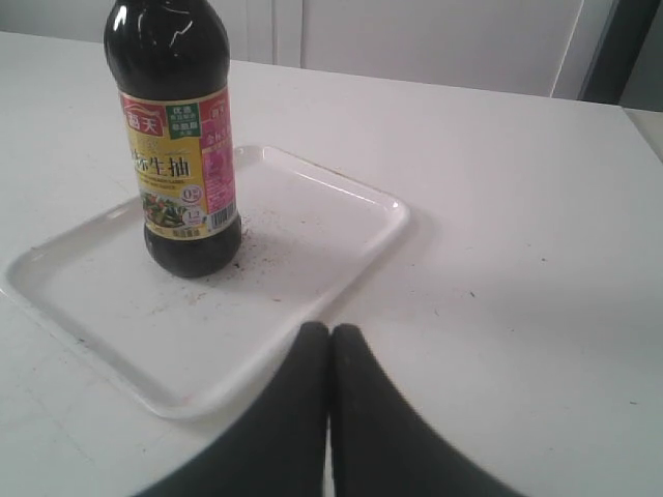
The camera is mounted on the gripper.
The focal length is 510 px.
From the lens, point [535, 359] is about 322 mm away.
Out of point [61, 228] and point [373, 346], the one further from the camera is point [61, 228].
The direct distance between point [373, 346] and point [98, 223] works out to 234 mm.
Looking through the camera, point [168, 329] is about 323 mm away.
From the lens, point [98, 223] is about 398 mm away.
